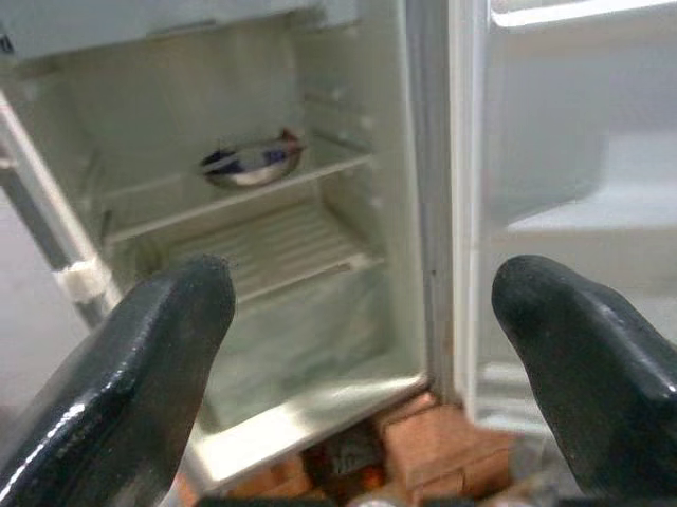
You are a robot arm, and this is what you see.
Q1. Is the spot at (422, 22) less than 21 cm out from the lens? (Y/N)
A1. N

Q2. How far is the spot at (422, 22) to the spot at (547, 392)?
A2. 46.4 cm

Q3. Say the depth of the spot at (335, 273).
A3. 69.5 cm

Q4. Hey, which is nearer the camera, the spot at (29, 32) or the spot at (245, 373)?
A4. the spot at (29, 32)

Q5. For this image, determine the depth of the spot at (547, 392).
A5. 8.4 cm

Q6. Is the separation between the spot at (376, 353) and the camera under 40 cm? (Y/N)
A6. N

